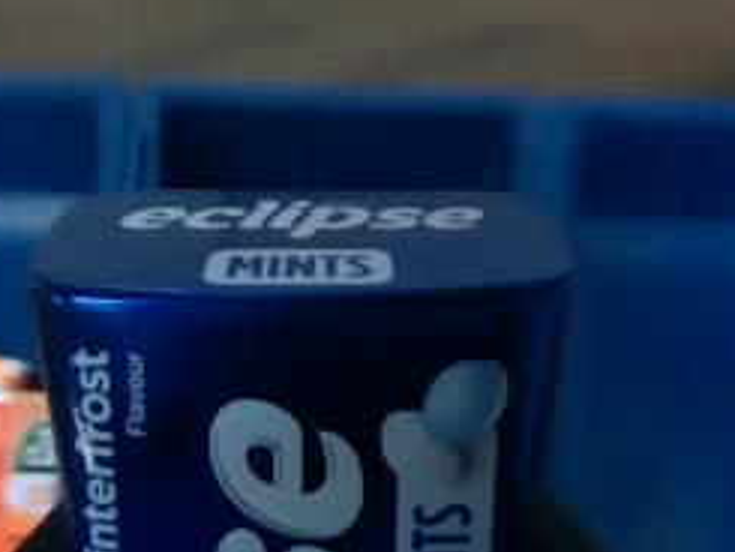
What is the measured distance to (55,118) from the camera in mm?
252

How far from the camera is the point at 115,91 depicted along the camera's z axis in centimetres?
24.0

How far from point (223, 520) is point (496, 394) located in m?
0.02

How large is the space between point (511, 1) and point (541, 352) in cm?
29.5

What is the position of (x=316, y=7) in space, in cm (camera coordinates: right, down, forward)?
(-1.8, -9.4, 33.7)

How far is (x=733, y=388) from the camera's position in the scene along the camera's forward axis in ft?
1.00

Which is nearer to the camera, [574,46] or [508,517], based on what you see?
[508,517]

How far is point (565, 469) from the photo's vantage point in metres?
0.30

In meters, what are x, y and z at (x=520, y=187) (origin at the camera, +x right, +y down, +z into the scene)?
(0.037, -0.022, 0.238)

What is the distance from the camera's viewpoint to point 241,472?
0.07m

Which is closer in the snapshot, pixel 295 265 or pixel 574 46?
pixel 295 265

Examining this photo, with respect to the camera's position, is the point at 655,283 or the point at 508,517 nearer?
the point at 508,517

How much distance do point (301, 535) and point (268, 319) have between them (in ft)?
0.05

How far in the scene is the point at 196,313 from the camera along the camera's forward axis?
0.06 metres

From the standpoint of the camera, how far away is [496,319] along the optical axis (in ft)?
0.20

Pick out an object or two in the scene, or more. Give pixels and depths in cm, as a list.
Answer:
- dark blue mint tin (295,436): 6.4 cm

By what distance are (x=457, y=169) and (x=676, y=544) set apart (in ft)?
0.42

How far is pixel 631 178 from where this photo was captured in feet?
0.92
